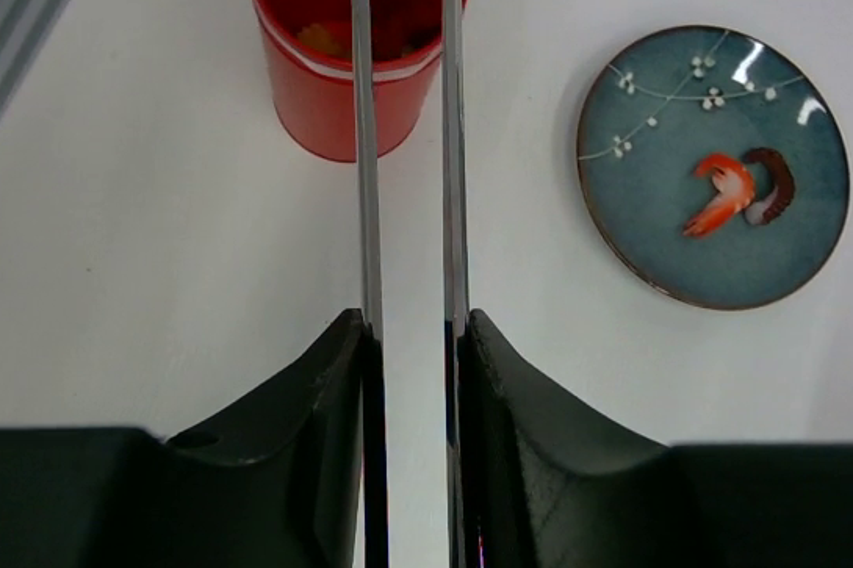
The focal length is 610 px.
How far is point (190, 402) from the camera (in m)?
0.390
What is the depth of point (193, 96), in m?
0.421
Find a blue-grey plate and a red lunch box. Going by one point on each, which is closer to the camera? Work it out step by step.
Blue-grey plate: at (653, 222), depth ≈ 43.8 cm
Red lunch box: at (340, 105), depth ≈ 32.7 cm
Comparison: 32.7 < 43.8
Answer: red lunch box
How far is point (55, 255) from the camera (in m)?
0.394
